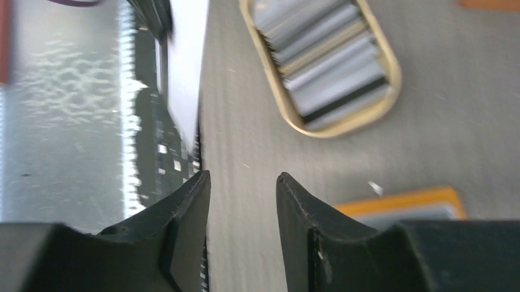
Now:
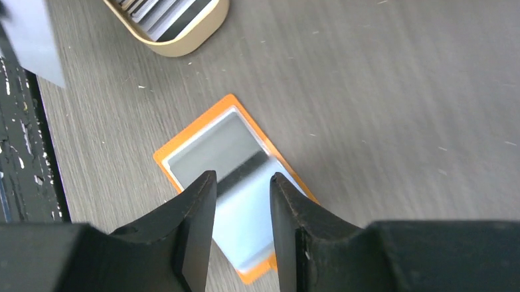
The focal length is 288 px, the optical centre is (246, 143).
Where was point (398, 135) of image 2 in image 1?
out of view
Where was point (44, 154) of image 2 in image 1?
[196, 163]
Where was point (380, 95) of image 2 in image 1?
out of view
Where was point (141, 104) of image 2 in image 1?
[288, 138]
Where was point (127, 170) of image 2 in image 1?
[263, 197]
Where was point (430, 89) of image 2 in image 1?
out of view
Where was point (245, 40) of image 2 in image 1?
[416, 91]
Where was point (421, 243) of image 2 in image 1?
on the gripper
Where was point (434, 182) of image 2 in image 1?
out of view
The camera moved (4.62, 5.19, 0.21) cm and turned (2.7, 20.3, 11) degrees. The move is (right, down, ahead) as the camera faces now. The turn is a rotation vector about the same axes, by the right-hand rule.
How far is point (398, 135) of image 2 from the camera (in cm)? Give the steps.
Match in image 1: out of view, so can't triangulate
Estimated depth ≈ 27.2 cm
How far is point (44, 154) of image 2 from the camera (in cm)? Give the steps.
Match in image 1: (196, 163)
Lens distortion: small
With the camera's turn undone = (196, 163) rotated by (-2.7, -20.3, -11) degrees = (86, 202)
Shift in y = 202 − 154 = 48 px
Pixels from centre = 202 − 143 = 59 px
Depth = (focal length × move down − pixels from centre × move ahead) / shift = (288 × 5.19 − 59 × 0.21) / 48 = (1494.72 − 12.39) / 48 = 1482.33 / 48 = 30.9 cm
